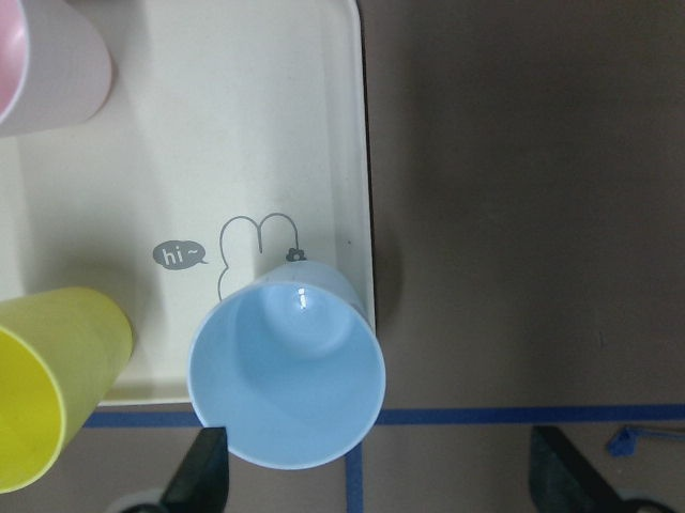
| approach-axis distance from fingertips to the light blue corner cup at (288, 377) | 8.8cm |
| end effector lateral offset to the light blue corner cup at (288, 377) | 4.2cm to the left |
